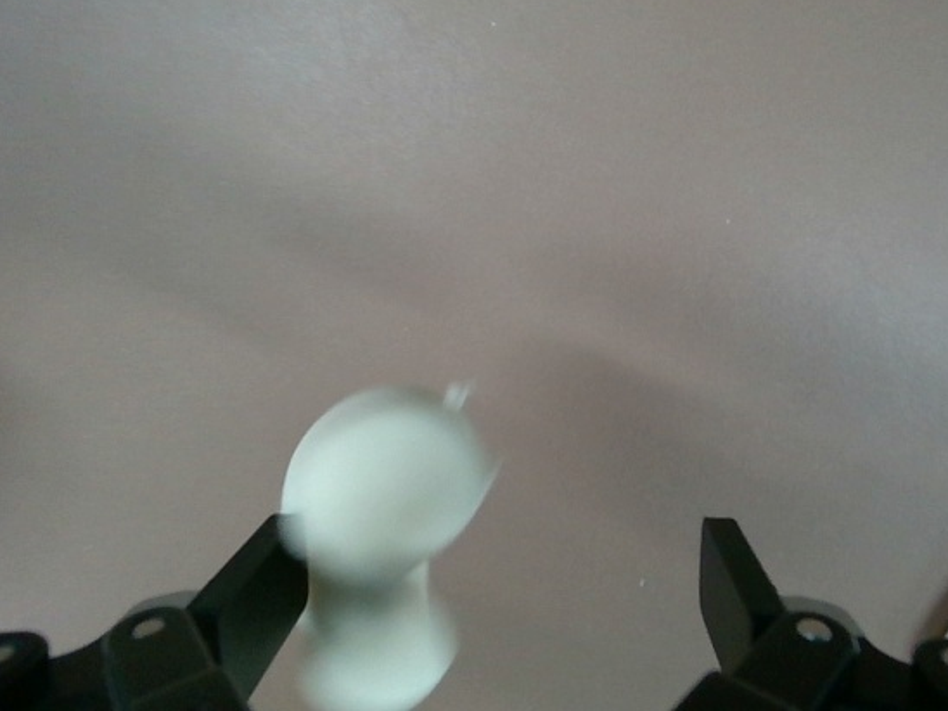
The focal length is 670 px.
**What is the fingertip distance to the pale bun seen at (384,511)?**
Looks like 0.03 m.

